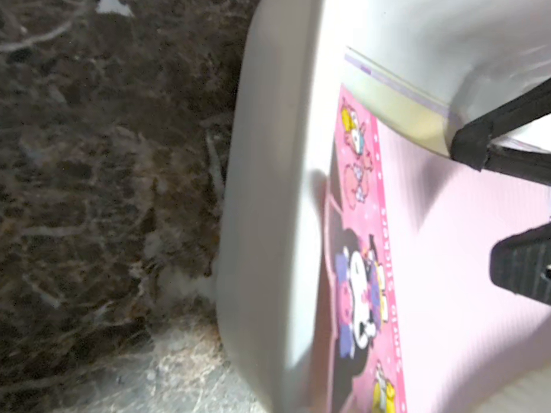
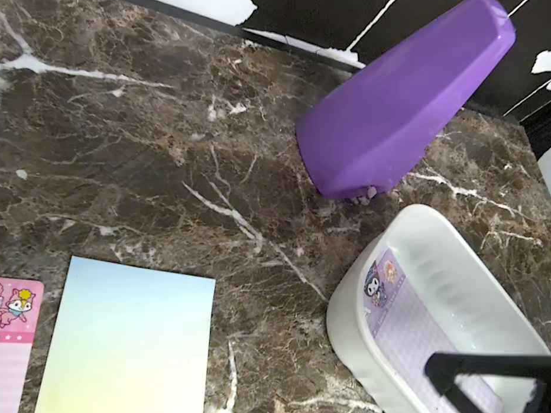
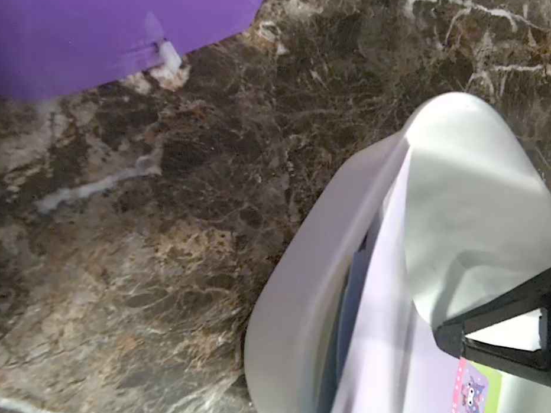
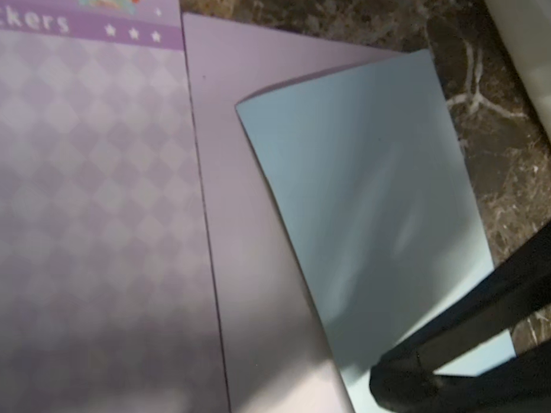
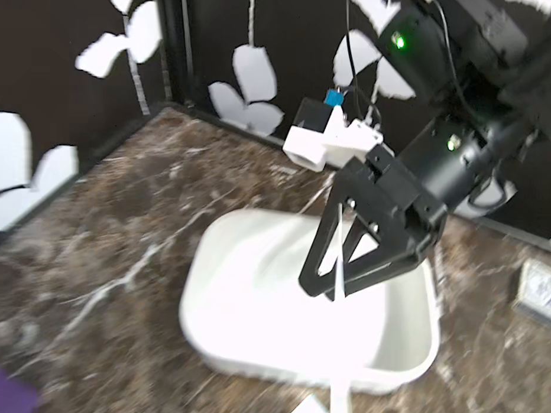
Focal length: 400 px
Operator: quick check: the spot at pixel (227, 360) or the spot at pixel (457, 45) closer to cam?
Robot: spot at pixel (457, 45)
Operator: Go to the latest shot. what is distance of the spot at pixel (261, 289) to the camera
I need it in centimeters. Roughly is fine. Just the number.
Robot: 47
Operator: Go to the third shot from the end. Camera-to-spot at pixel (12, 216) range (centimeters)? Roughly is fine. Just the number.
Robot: 14
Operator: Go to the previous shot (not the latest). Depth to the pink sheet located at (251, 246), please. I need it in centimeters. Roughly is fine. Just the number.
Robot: 12
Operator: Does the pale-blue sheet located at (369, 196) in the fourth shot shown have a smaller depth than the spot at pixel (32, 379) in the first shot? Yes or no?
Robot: no
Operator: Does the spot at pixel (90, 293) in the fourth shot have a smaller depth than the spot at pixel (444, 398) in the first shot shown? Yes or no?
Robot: yes
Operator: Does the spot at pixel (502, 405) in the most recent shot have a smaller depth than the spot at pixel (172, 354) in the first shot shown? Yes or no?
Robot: no
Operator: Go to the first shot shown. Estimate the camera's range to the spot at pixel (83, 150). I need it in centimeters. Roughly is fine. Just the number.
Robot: 12
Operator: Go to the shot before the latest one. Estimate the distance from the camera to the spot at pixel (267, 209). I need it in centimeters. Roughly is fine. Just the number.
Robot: 12
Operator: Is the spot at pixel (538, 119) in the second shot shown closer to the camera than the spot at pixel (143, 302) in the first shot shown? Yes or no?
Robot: no
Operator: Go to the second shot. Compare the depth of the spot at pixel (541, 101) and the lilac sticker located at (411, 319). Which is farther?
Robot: spot at pixel (541, 101)
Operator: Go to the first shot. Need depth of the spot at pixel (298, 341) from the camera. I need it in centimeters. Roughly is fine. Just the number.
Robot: 7
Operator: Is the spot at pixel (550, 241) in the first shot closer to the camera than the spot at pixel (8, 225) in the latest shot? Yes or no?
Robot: yes
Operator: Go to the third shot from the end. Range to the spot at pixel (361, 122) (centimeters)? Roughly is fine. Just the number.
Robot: 22
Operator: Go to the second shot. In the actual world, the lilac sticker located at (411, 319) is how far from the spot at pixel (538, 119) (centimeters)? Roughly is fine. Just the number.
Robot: 58
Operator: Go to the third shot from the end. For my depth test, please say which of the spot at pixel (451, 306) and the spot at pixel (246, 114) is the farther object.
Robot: spot at pixel (451, 306)
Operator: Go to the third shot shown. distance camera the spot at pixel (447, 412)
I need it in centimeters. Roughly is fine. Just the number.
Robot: 22
